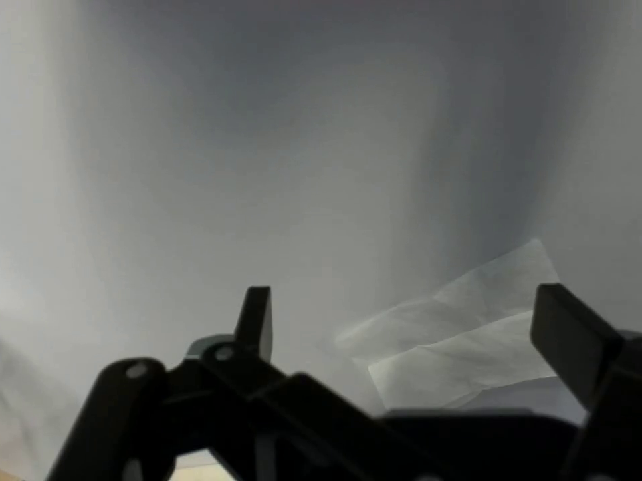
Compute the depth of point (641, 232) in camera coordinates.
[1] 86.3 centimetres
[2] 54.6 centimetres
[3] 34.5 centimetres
[3]
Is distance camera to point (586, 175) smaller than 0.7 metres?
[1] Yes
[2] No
[1]
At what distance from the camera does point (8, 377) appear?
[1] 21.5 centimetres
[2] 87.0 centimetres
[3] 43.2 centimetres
[3]
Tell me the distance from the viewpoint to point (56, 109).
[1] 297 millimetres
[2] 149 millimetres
[1]
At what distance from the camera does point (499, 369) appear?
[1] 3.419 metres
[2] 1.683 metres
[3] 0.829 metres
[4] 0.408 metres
[4]
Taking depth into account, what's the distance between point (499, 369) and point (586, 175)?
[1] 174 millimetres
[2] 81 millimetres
[1]
